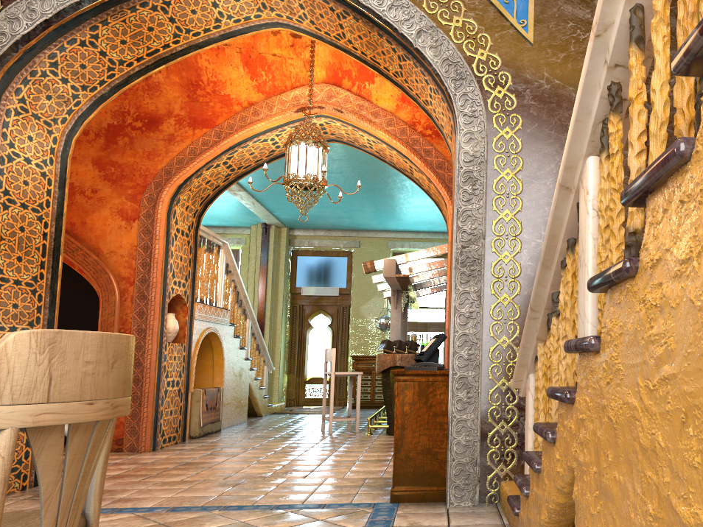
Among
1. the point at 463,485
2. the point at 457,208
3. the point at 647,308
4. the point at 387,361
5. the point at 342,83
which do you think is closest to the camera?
the point at 647,308

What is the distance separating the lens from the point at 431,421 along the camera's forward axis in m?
4.92

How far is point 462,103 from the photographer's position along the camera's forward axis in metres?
5.11

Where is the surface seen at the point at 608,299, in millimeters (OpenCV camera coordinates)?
(767, 103, 1787)

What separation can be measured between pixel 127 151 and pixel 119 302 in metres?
1.92

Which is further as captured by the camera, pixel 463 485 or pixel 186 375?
pixel 186 375

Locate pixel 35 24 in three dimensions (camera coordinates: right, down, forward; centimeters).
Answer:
(-233, -178, 564)

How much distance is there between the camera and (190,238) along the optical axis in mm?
9613

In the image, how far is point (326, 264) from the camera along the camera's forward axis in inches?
653

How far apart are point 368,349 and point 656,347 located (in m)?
14.7

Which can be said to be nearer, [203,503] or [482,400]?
[482,400]

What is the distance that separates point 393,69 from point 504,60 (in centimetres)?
124

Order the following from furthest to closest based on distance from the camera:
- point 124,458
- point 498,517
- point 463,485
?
1. point 124,458
2. point 463,485
3. point 498,517

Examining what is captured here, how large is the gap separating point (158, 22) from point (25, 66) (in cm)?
108

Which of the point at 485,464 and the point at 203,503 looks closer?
the point at 485,464

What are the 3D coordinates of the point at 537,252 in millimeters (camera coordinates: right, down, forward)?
(1482, -105, 4937)

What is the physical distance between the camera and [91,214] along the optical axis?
8.92 m

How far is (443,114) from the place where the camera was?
228 inches

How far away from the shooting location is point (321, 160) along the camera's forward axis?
761 cm

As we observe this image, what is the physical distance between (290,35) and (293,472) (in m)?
5.24

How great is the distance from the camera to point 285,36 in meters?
8.38

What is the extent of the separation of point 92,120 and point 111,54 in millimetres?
2984

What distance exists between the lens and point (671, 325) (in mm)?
1252
